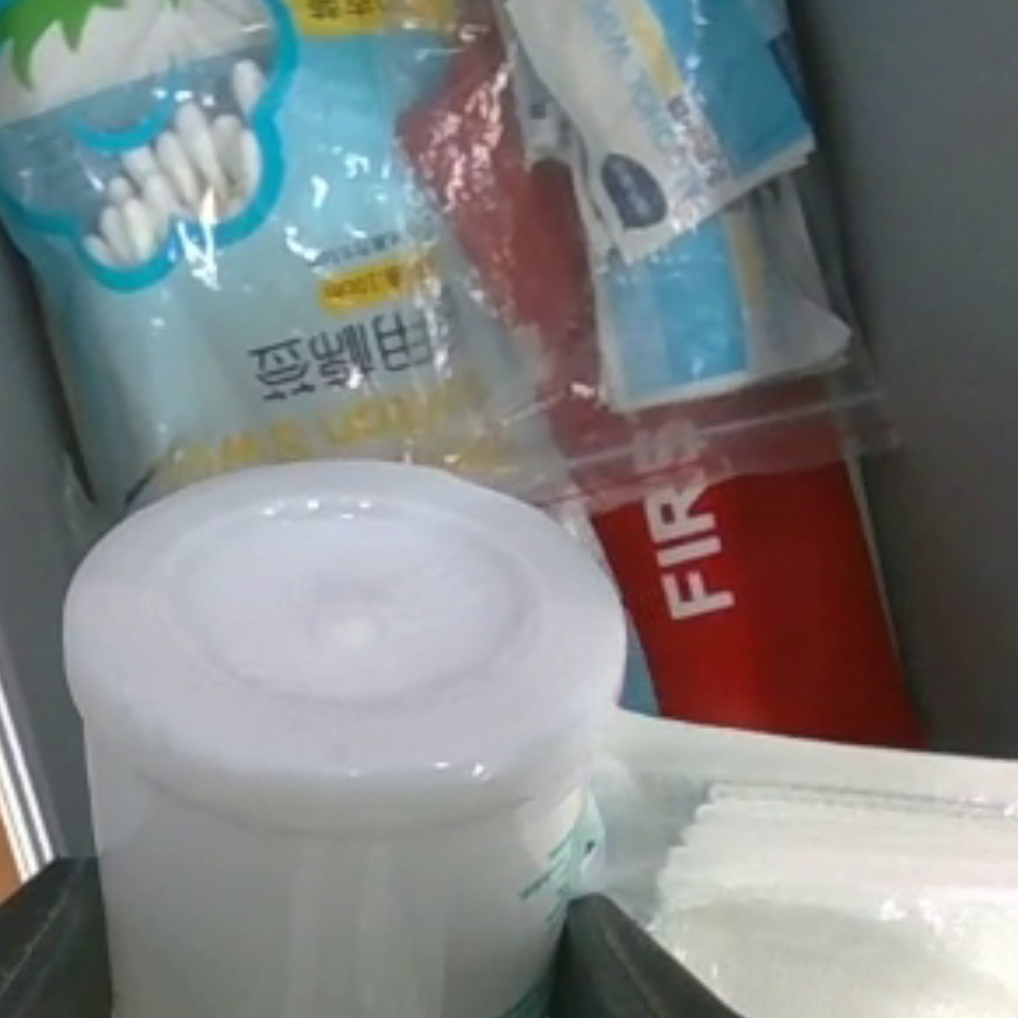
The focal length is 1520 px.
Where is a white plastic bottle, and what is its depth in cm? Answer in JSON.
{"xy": [337, 620], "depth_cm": 12.0}
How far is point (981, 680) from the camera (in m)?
0.263
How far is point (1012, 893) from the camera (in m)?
0.138
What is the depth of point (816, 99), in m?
0.271
